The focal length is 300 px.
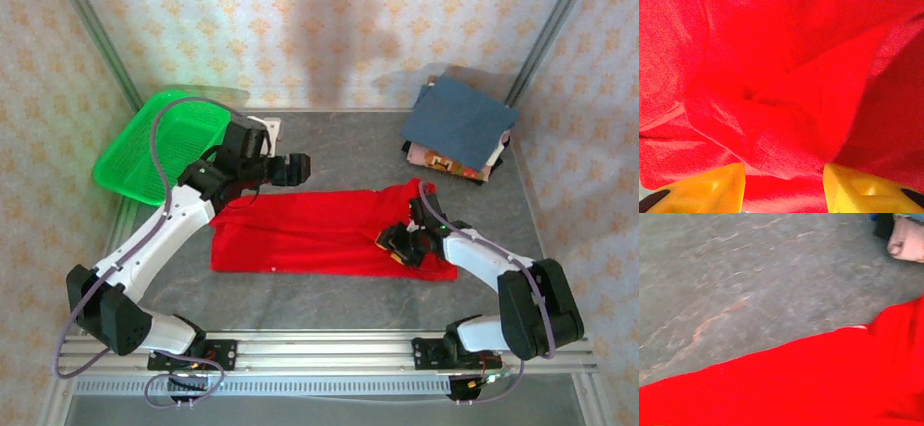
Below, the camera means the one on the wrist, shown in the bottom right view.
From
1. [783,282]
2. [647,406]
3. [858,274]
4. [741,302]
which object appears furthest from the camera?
[858,274]

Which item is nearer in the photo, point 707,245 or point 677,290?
point 677,290

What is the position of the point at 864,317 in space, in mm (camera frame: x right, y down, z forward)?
(122, -3, 432)

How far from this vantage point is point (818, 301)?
0.420 meters

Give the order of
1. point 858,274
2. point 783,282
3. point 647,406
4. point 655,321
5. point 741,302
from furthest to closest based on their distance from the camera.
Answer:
point 858,274, point 783,282, point 741,302, point 655,321, point 647,406

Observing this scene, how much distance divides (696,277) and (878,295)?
0.269m

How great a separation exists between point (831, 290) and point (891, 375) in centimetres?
14.5

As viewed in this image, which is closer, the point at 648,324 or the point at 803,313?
the point at 648,324

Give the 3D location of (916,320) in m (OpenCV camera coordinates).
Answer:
(0.189, 0.001, 0.404)

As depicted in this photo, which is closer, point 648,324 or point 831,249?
point 648,324

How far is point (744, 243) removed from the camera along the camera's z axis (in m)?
0.423

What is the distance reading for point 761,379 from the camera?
1.132 ft

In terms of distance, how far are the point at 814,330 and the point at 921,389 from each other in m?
0.162

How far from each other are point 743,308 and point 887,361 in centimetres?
20.1

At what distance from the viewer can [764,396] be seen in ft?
1.109

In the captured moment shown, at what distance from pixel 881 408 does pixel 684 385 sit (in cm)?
23.6

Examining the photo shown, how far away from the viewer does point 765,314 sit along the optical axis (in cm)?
38.9

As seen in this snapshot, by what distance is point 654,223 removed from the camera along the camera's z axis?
1.298 feet

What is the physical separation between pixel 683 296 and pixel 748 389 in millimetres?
139

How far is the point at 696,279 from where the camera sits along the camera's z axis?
0.382 meters

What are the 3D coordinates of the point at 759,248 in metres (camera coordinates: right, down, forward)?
(-0.031, -0.101, 0.427)

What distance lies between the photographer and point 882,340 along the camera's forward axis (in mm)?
393

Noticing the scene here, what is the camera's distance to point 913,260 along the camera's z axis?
0.480m
